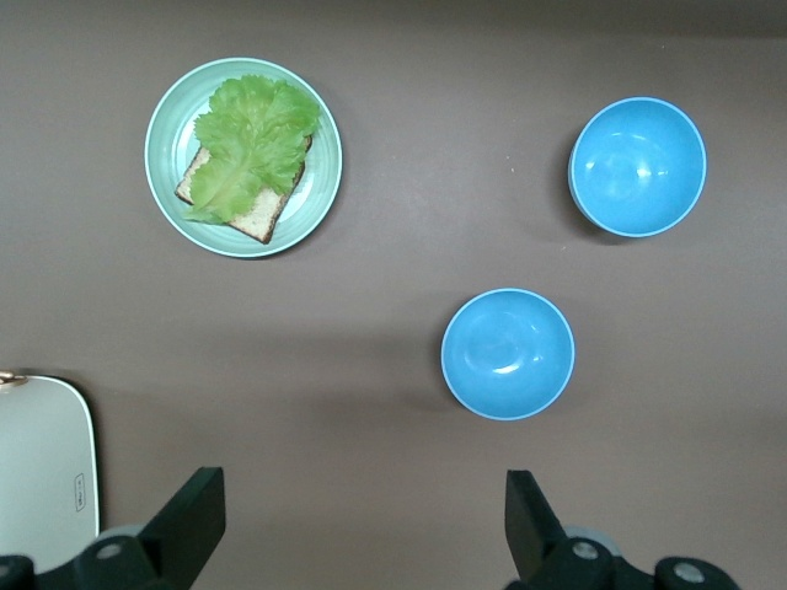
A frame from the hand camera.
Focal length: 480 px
### Is the green plate at (170, 141) or the brighter blue bowl at (637, 166) longer in real life?
green plate

### In the picture, would the brighter blue bowl at (637, 166) be moved right or left to get to the green plate at (170, 141)?
left

